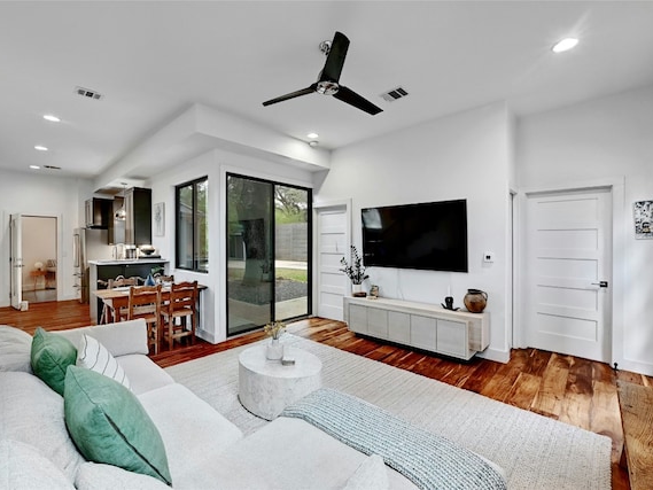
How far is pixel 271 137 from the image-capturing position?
4.39 metres

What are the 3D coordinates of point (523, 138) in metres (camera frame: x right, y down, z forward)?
(2.42, -1.31, 4.03)

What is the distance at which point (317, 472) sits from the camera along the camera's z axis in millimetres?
1235

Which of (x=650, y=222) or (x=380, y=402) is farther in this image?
(x=650, y=222)

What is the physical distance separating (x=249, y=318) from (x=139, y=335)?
2257 millimetres

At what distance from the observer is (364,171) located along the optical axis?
4953 mm

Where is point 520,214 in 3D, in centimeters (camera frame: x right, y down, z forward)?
(240, -38, 407)

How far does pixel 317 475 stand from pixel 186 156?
14.5ft

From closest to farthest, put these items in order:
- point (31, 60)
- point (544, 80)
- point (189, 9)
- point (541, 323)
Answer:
point (189, 9) → point (31, 60) → point (544, 80) → point (541, 323)

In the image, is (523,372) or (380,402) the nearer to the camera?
(380,402)

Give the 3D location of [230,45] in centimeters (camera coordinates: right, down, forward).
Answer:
(-77, -160, 257)

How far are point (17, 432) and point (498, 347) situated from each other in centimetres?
399

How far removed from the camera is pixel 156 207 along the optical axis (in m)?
5.71

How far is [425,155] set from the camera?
4274 millimetres

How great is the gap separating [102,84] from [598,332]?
5.84m

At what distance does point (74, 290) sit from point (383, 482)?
8.99 meters

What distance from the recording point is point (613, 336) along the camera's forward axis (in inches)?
136

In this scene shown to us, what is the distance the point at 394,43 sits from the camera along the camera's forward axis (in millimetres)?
2588

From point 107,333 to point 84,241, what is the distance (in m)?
6.42

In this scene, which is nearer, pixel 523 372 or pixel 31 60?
pixel 31 60

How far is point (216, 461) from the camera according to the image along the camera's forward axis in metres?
1.29

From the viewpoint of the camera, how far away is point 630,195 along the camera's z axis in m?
3.40

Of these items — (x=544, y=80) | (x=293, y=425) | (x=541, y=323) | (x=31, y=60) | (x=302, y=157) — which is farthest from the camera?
(x=302, y=157)
